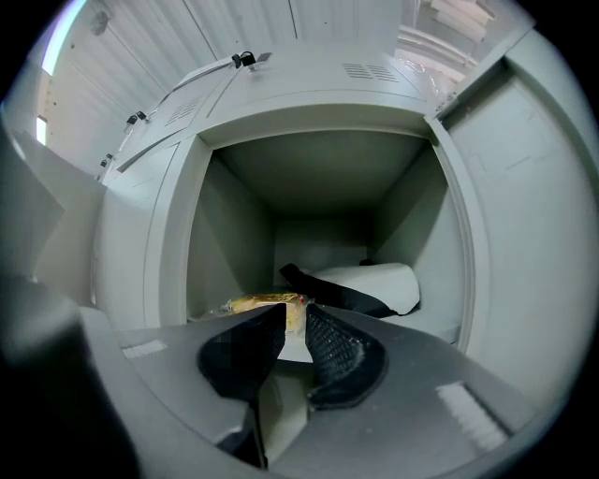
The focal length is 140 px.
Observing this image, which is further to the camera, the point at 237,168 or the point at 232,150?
the point at 237,168

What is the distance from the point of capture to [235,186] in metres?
0.248

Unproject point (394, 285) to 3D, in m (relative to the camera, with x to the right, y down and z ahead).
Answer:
(0.140, 0.072, 0.177)

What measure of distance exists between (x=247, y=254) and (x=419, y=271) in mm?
326

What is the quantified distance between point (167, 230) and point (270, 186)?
0.697ft

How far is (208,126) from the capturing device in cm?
11.5

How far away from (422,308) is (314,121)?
27.7cm

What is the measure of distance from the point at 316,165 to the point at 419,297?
26.1cm

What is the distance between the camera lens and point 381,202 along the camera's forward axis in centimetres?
31.4

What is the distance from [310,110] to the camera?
0.103 meters

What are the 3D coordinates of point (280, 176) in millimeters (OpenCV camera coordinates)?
(-32, -107, 237)

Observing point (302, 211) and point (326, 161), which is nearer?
point (326, 161)

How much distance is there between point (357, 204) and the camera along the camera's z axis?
0.347 metres

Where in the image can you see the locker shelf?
(435, 326)

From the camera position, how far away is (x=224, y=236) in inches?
8.68

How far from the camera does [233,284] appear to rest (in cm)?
24.2

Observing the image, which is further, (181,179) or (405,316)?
(405,316)

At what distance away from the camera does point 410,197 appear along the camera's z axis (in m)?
0.196
